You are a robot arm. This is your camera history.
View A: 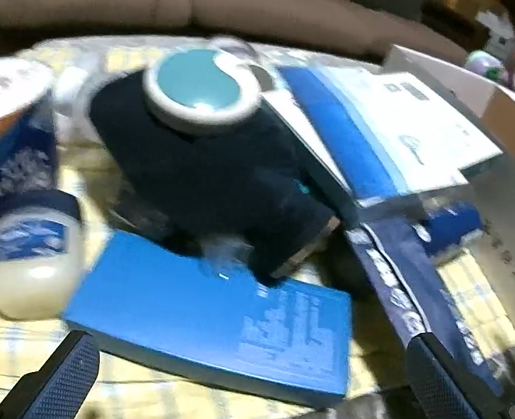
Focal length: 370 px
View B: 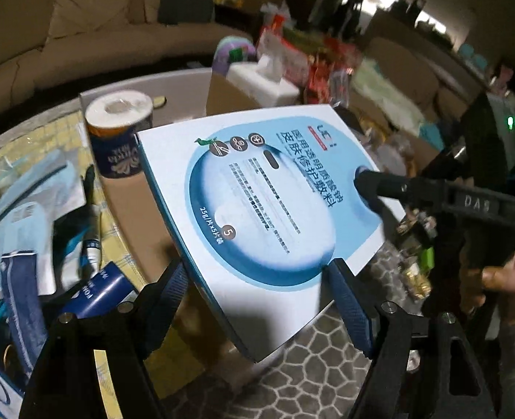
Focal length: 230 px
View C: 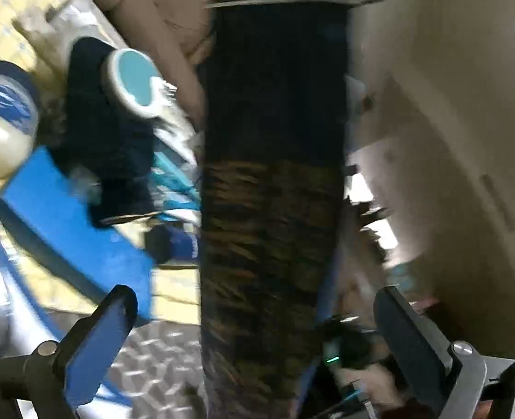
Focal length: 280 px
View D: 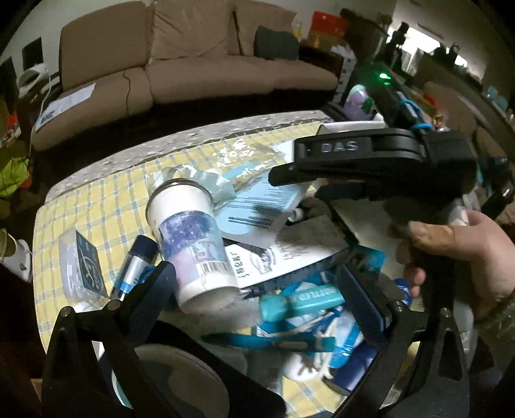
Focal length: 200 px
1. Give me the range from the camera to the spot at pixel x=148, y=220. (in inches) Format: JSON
{"answer_in": 7.8}
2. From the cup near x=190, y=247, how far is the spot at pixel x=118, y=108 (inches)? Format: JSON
{"answer_in": 30.0}
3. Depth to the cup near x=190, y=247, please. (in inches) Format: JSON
{"answer_in": 6.1}
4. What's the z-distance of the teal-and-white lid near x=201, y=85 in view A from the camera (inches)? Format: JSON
{"answer_in": 9.2}
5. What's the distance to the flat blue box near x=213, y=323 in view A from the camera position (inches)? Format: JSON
{"answer_in": 7.7}
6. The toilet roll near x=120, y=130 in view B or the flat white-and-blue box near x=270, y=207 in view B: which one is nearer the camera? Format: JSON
{"answer": "flat white-and-blue box"}
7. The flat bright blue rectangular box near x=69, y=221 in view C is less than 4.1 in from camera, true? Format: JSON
{"answer": false}
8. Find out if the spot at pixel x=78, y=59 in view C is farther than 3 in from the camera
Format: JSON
{"answer": true}
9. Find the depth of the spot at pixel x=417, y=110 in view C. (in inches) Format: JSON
{"answer_in": 110.2}
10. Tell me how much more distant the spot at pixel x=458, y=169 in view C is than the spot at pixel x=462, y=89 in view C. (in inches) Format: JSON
{"answer_in": 15.8}
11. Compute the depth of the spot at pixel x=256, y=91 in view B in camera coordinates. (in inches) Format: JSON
{"answer_in": 17.9}
